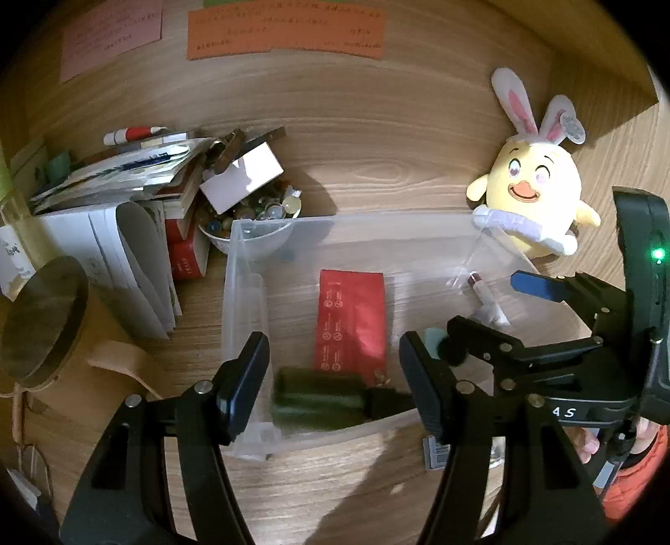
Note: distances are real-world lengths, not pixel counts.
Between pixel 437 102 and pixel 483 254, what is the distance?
201 millimetres

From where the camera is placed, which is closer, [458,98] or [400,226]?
[400,226]

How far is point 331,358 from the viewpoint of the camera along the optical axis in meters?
0.181

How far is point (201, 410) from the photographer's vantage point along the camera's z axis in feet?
0.200

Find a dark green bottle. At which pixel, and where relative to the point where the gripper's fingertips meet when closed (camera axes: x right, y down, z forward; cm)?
(318,404), offset (-0.9, 3.9, -0.2)

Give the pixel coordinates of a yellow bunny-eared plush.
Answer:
(535, 196)

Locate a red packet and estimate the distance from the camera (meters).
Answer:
(351, 318), 0.198 meters

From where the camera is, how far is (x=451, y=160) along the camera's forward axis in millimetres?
327

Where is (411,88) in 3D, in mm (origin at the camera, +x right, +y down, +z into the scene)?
(93, -219, 242)

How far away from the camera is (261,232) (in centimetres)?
19.8

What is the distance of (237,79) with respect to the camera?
195 mm

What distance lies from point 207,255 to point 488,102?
0.422 m

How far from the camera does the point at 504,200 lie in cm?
28.7

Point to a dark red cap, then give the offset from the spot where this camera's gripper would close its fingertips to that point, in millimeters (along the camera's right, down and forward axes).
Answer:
[485, 297], offset (161, -6, 108)

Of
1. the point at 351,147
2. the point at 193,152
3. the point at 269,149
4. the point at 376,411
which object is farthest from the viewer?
the point at 351,147

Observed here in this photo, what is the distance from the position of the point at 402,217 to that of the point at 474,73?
25.4 cm

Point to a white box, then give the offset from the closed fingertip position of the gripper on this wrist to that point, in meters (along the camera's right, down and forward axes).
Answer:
[243,176], offset (-0.080, -0.117, 0.075)

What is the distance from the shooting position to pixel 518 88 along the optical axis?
218 mm

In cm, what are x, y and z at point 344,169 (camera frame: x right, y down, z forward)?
(1.3, -12.6, 30.4)

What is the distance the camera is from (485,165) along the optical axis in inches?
13.52

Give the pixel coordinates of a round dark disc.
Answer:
(37, 318)

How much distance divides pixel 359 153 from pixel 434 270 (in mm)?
167

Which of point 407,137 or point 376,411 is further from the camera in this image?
point 407,137
